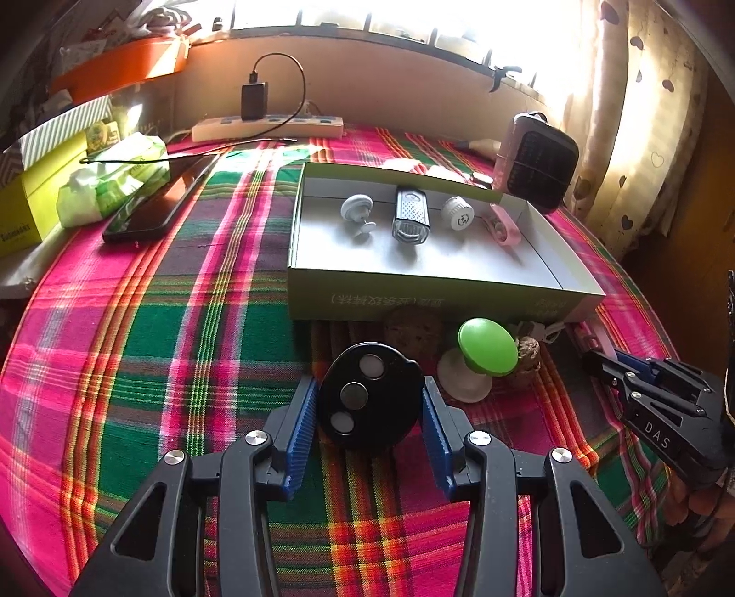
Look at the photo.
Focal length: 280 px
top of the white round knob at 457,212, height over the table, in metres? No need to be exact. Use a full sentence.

Measured up from the table, the highest point of the white round knob at 457,212 is at 0.03 metres.

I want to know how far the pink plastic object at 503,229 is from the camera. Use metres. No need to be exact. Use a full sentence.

The pink plastic object at 503,229 lies at roughly 0.24 metres from the camera.

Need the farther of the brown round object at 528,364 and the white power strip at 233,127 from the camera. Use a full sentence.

Comparing the white power strip at 233,127 and the brown round object at 528,364, the more distant object is the white power strip.

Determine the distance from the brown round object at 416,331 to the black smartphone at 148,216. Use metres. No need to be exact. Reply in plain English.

Straight-line distance, the brown round object at 416,331 to the black smartphone at 148,216: 0.23 metres.

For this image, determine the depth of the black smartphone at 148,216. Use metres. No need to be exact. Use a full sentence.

Looking through the camera, the black smartphone at 148,216 is about 0.18 metres away.

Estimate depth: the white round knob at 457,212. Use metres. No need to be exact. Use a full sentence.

The depth of the white round knob at 457,212 is 0.23 metres.

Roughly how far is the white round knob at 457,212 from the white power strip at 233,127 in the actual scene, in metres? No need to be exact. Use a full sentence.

The estimated distance from the white power strip at 233,127 to the white round knob at 457,212 is 0.37 metres.

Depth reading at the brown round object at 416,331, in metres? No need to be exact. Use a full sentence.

Seen from the camera, the brown round object at 416,331 lies at a depth of 0.13 metres.

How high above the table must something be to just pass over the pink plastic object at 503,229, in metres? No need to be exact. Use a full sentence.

Measured up from the table, the highest point of the pink plastic object at 503,229 is at 0.03 metres.

